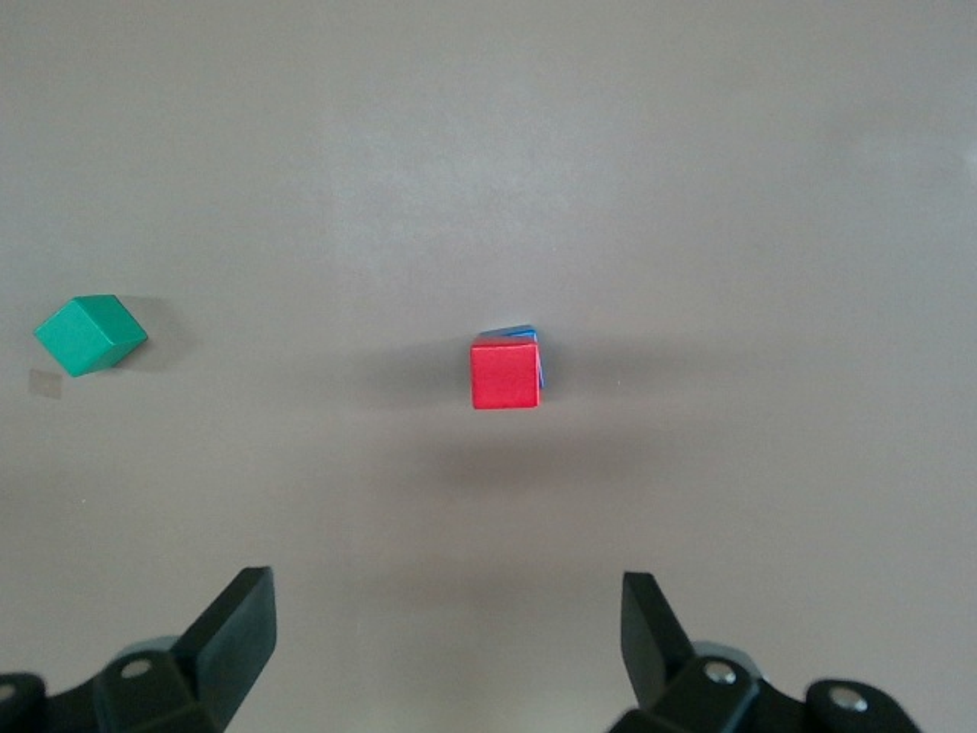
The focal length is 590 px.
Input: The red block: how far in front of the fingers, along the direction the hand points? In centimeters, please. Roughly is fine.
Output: 27cm
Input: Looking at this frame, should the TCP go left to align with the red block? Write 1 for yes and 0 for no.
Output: 0
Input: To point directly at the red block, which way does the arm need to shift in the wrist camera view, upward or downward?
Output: Up
